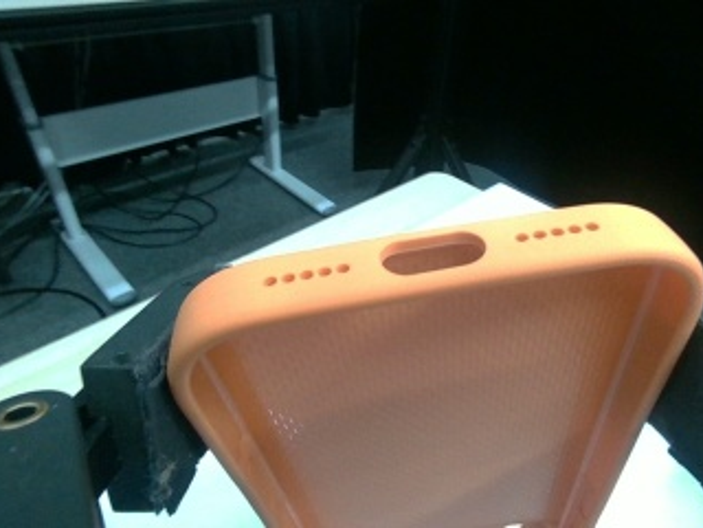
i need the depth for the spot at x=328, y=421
Its depth is about 8.7 centimetres.
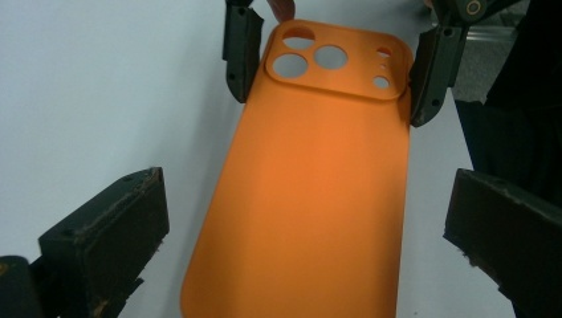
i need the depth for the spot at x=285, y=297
Its depth is about 7.9 centimetres.
